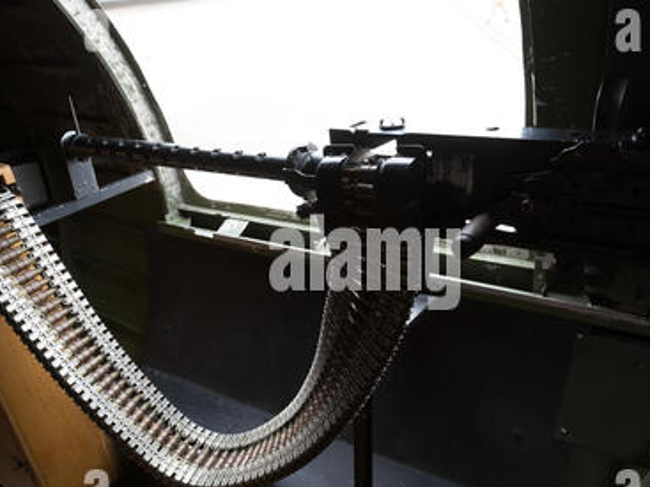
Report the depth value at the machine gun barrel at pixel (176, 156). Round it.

Somewhere near 172 cm.

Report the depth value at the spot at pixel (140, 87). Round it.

Somewhere near 253 cm.

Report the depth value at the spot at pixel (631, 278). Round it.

Somewhere near 159 cm.

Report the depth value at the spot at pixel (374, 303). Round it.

Somewhere near 161 cm.

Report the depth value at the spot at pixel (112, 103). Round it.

Somewhere near 251 cm.

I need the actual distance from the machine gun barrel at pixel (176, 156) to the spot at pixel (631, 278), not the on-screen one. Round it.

It's about 104 cm.

